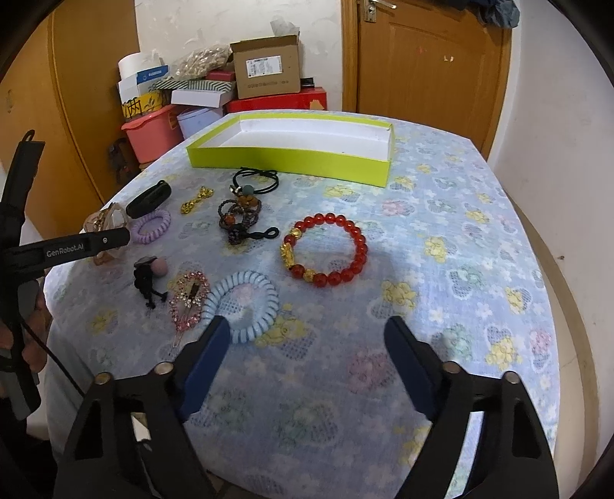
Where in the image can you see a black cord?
(255, 178)

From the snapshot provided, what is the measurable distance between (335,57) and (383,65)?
207 millimetres

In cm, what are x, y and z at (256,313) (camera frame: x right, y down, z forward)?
(-3.3, 3.8, 15.3)

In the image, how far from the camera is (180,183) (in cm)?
28.0

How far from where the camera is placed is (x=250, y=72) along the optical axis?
670mm

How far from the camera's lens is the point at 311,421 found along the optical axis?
4.18 inches

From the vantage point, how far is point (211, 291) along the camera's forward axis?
160 mm

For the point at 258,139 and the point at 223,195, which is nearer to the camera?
the point at 223,195

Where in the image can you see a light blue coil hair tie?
(245, 303)

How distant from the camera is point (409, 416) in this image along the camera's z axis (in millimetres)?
102

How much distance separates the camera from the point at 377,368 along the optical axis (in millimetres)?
125

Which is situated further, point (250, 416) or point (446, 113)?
point (446, 113)

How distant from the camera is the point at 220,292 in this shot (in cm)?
16.0

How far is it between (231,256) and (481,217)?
264 millimetres

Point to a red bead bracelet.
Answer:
[326, 250]

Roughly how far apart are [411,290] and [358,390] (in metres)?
0.081

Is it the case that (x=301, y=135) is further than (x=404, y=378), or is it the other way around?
(x=301, y=135)

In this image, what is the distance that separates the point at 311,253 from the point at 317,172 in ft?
0.386

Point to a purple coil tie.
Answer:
[152,227]

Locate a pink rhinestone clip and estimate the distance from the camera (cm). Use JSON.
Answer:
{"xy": [188, 299], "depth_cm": 15.2}

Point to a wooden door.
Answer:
[429, 57]

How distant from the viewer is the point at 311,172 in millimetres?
258

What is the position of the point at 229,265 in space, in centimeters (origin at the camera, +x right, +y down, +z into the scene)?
(-6.1, 0.6, 18.1)
